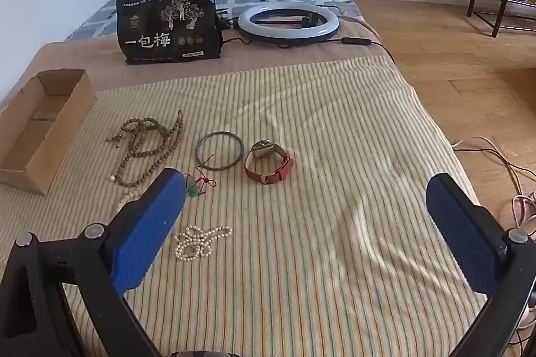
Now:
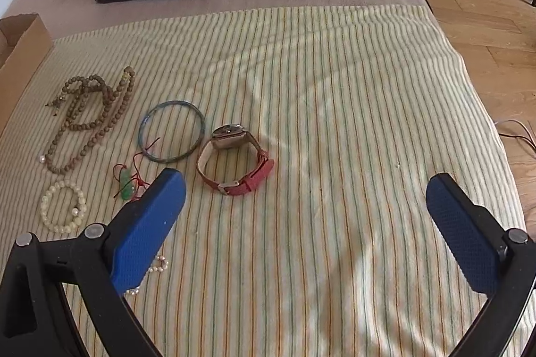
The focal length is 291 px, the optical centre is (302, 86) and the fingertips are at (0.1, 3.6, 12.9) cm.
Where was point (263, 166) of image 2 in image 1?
[287, 163]
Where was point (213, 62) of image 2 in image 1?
[240, 106]
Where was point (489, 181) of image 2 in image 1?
[440, 166]
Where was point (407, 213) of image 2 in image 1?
[382, 184]
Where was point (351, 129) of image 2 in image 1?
[339, 139]
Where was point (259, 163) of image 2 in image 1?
[284, 162]
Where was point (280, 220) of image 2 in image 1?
[302, 195]
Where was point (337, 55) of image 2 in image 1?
[324, 95]
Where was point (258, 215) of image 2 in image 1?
[288, 193]
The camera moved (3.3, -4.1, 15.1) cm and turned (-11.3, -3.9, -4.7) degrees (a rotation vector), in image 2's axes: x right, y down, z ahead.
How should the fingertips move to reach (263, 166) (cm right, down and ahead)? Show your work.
Same point in image 1: (287, 163)
Lens distortion: small
With the camera's turn undone = (287, 163) rotated by (11.3, 3.9, 4.7) degrees = (303, 103)
Shift in y = 103 - 166 = -63 px
Pixels from centre = 103 - 86 = 17 px
Depth = (focal length * move down - pixels from centre * move ahead) / shift = (291 * (-4.1) - 17 * 15.1) / (-63) = (-1193.1 - 256.7) / (-63) = -1449.8 / (-63) = 23.0 cm
Right of the camera ≈ -3.3 cm
Down from the camera ≈ 6.5 cm
From the fingertips = (right, down, depth) - fingertips = (-3.3, 6.5, 23.0) - (0.1, 3.6, 12.9) = (-3.4, 2.9, 10.1) cm
Is that point where the fingertips would close? no
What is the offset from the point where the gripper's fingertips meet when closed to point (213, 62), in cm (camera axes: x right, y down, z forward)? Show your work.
Same point in image 1: (240, 106)
Lens distortion: small
With the camera's turn undone = (240, 106) rotated by (11.3, 3.9, 4.7) degrees = (261, 44)
Shift in x = 261 - 213 = 48 px
Pixels from centre = 261 - 302 = -41 px
Depth = (focal length * move right - pixels from centre * move ahead) / shift = (291 * 3.3 - (-41) * 15.1) / 48 = (960.3 - (-619.1)) / 48 = 1579.4 / 48 = 32.9 cm
Right of the camera ≈ -10.5 cm
Down from the camera ≈ -2.8 cm
From the fingertips = (right, down, depth) - fingertips = (-10.5, -2.8, 32.9) - (0.1, 3.6, 12.9) = (-10.6, -6.4, 20.0) cm
Is that point where the fingertips would close? no
